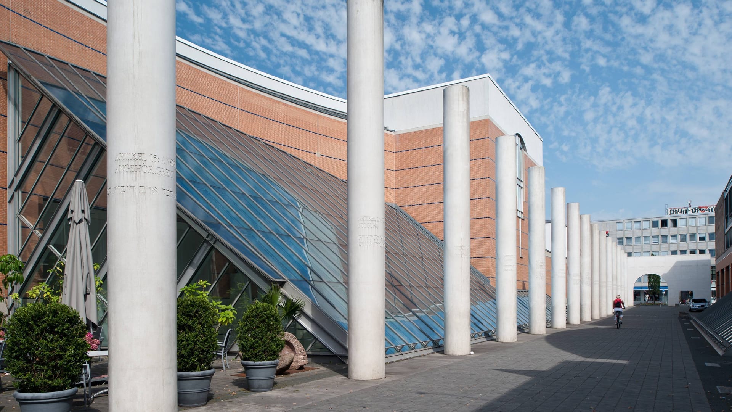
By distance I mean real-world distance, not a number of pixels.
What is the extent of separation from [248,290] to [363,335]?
3.67 meters

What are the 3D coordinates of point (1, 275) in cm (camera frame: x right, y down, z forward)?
(-978, 187, 1592)

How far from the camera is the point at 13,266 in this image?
12797 millimetres

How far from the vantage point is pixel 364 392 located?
10289 millimetres

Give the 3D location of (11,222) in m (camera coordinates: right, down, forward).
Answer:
(-9.91, 0.45, 16.56)

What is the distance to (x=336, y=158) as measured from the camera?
3131cm

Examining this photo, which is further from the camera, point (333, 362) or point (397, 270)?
point (397, 270)

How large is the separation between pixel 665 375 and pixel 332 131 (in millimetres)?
21714

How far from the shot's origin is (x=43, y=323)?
7.63 meters

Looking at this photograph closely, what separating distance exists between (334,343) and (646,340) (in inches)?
553

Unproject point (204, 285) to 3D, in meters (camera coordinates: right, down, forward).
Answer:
(-3.72, 1.83, 13.62)

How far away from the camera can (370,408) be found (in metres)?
8.84

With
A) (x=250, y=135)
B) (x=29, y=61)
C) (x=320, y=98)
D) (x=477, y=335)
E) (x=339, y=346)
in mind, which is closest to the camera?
(x=339, y=346)

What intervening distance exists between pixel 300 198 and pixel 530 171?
12498 mm

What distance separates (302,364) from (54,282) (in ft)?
24.2

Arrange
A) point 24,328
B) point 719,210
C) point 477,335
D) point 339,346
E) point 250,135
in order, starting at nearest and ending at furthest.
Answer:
point 24,328 → point 339,346 → point 477,335 → point 250,135 → point 719,210

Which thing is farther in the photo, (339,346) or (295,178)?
(295,178)

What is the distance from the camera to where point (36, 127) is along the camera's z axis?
55.3ft

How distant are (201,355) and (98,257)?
7.37 m

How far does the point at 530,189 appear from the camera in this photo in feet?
91.7

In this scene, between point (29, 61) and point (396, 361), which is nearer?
point (396, 361)

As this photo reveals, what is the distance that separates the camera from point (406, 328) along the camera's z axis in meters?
16.5

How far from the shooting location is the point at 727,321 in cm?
2384
